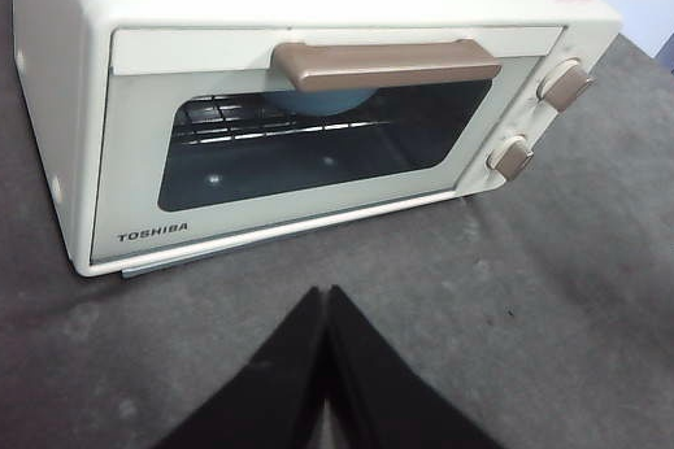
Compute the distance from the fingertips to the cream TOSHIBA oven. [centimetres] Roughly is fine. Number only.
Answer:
18
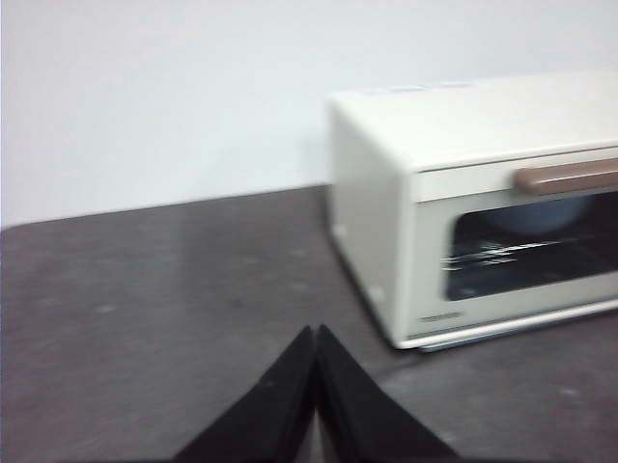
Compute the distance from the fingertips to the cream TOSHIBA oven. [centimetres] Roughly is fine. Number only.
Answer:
24
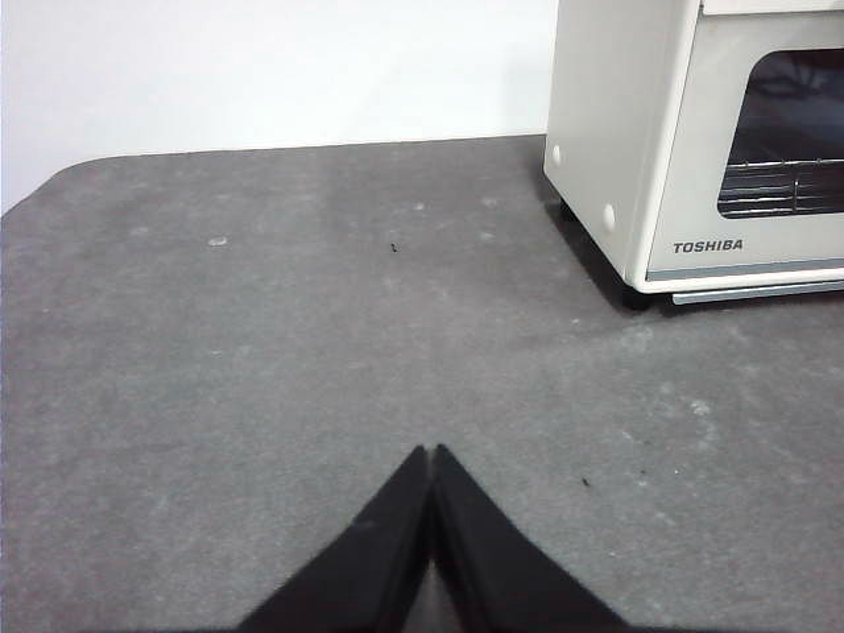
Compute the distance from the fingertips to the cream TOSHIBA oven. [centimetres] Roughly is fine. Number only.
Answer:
26
